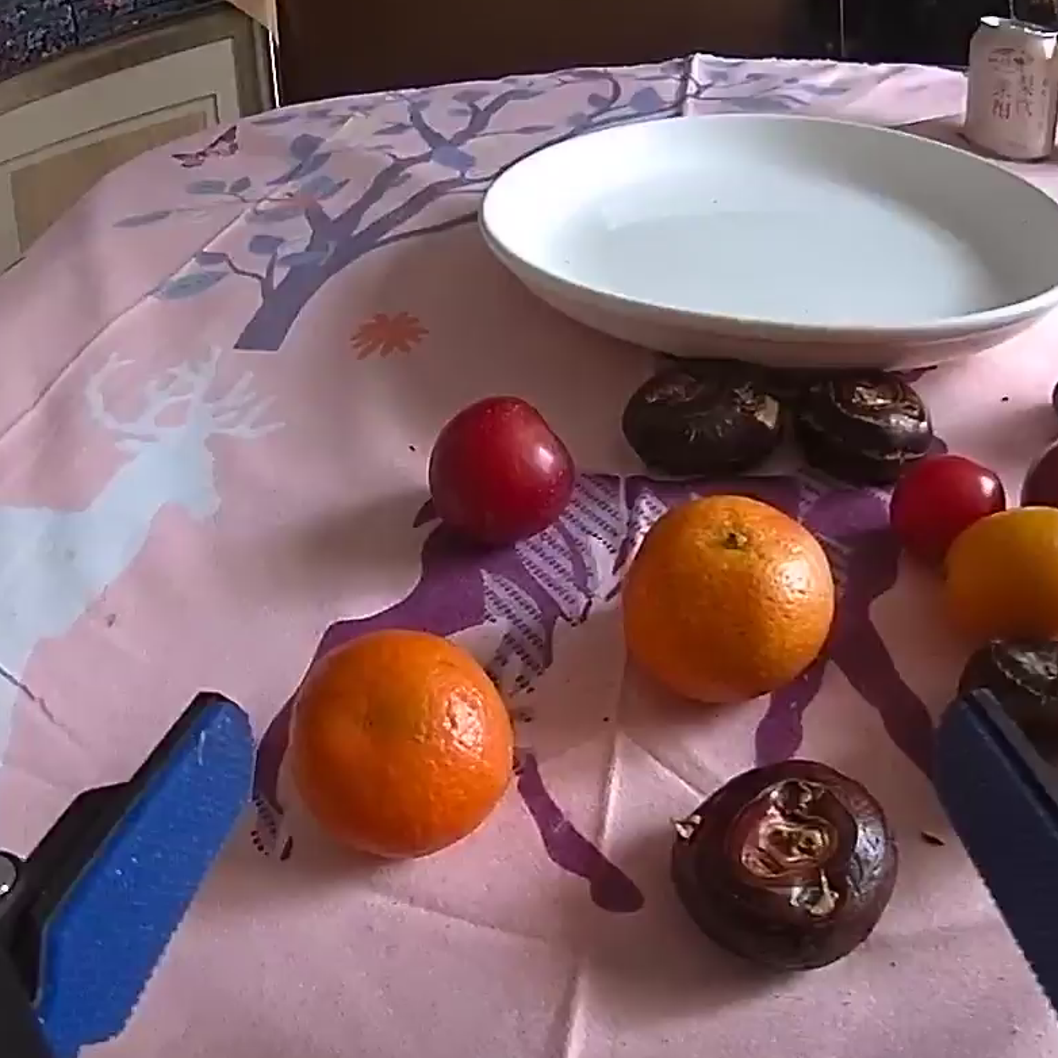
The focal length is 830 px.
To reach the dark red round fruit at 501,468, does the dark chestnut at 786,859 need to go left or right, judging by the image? left
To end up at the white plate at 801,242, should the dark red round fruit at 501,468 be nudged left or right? right
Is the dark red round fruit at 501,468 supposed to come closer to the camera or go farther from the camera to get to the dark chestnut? closer
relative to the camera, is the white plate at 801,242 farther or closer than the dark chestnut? farther
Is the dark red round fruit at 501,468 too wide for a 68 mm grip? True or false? false
